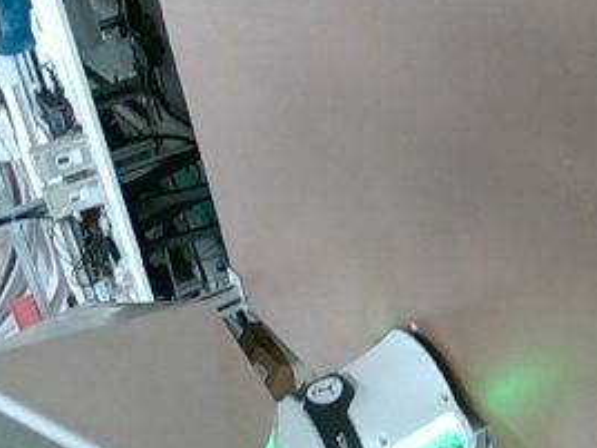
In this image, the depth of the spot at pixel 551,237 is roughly 25 in.
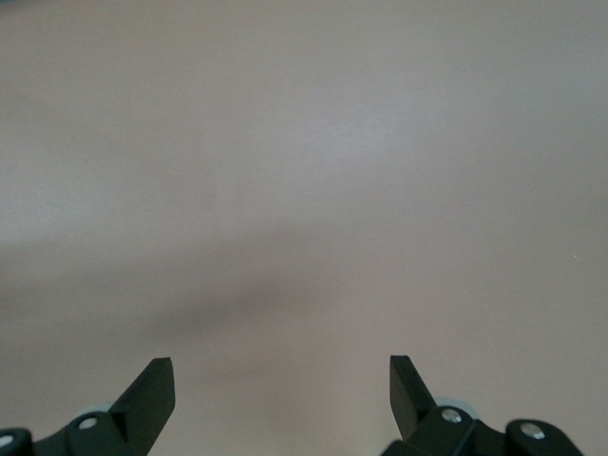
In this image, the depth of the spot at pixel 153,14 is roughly 22 in.
